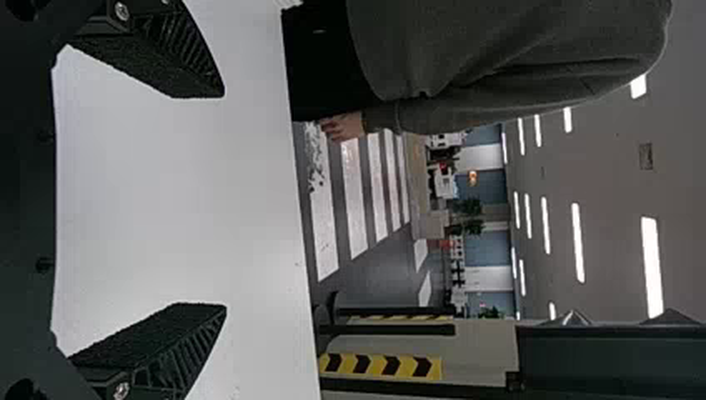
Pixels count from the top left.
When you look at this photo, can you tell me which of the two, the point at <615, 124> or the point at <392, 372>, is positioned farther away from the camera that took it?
the point at <615, 124>

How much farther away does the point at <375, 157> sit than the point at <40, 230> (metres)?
4.31 m

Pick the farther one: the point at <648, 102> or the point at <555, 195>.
the point at <555, 195>

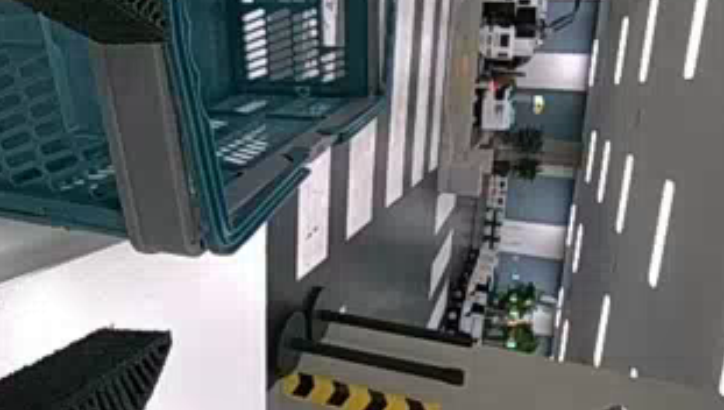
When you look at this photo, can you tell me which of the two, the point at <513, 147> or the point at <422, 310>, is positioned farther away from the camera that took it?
the point at <513, 147>

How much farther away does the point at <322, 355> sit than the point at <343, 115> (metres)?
2.07 m

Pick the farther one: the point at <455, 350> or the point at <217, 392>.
the point at <455, 350>

